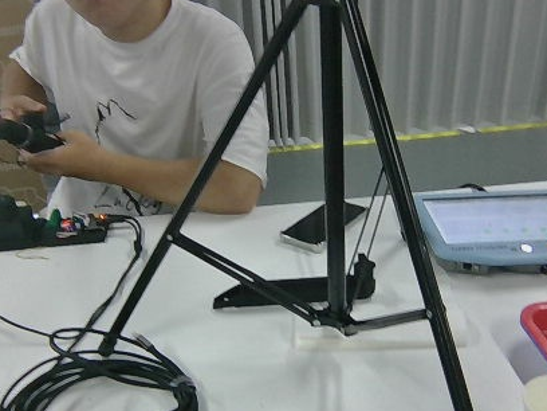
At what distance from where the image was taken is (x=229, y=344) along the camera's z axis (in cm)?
77.6

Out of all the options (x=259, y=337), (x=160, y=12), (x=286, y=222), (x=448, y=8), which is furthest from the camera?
(x=448, y=8)

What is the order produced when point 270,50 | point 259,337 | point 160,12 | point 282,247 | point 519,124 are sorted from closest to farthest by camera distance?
point 270,50
point 259,337
point 282,247
point 160,12
point 519,124

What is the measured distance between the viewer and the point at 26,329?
0.825 metres

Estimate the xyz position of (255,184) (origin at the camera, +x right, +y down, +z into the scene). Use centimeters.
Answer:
(-3.3, -3.7, 112.9)

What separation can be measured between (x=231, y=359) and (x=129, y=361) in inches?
4.73

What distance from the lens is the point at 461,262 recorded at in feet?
2.823

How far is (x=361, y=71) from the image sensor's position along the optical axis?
55.9cm

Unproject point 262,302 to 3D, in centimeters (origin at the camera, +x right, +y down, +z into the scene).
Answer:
(-1.5, 13.2, 84.2)

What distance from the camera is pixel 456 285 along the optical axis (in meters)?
0.860

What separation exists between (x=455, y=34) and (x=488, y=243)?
8.852 feet

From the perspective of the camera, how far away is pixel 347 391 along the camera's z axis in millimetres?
686

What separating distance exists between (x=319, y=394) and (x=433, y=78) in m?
2.997

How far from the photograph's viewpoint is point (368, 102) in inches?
21.85

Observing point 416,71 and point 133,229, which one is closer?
point 133,229

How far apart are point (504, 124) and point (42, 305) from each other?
320.5 cm

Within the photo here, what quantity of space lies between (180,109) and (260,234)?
342mm

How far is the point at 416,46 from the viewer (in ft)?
10.958

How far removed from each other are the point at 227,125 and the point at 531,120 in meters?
3.322

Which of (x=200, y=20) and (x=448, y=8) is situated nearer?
(x=200, y=20)

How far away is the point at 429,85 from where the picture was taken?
3.438 metres

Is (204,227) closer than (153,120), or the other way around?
(204,227)

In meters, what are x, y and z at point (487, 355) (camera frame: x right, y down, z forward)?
(0.253, 0.177, 0.727)
